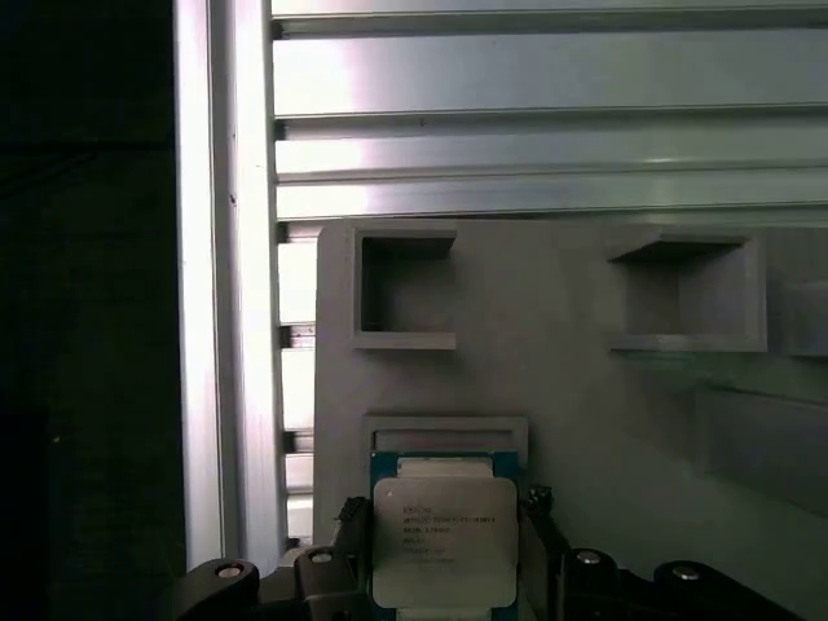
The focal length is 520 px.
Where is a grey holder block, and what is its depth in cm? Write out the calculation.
Position in the image: (694, 285)
Edge pixels: (625, 291), (765, 291)
Size in the image = 765 − 625 = 140 px
Physical size ≈ 4.7 cm
Distance from the camera = focal length × physical size ÷ size in the image = 520 × 4.7 ÷ 140 = 17.5 cm
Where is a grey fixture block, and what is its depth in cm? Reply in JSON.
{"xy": [760, 440], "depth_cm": 15.9}
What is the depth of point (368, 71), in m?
0.198
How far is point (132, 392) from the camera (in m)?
1.014
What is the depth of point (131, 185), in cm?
102.6
